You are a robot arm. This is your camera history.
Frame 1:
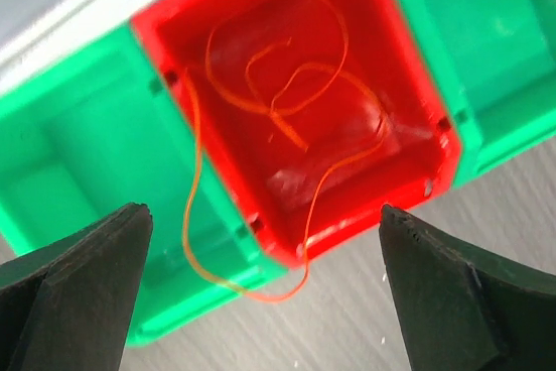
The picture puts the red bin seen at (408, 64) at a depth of 20 centimeters.
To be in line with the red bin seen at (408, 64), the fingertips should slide 7 centimeters to the right.
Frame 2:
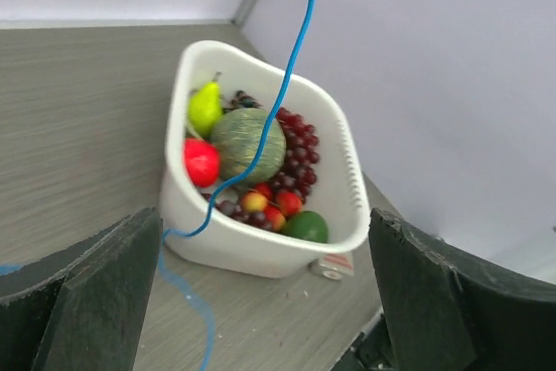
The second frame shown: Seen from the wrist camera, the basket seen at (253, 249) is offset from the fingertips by 2 centimeters to the left.
